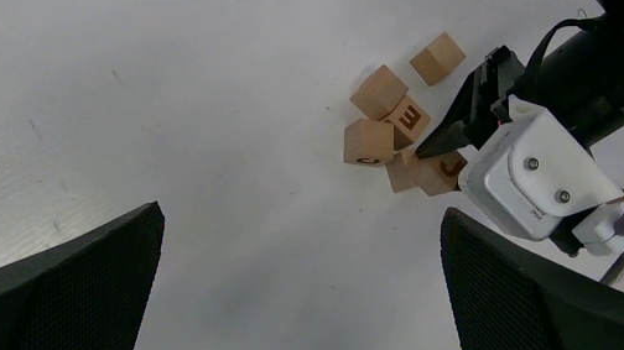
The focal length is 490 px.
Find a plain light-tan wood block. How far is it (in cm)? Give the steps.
Location: (384, 89)
Endpoints: (362, 111), (397, 76)
Size in pixels = √((397 - 362)² + (111 - 76)²) = 49 px
Actual size ≈ 4.0 cm
Distance from the camera = focal length × actual size / size in pixels = 490 × 4.0 / 49 = 40.0 cm
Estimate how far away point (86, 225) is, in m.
0.316
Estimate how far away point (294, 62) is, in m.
0.398
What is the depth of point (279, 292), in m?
0.351
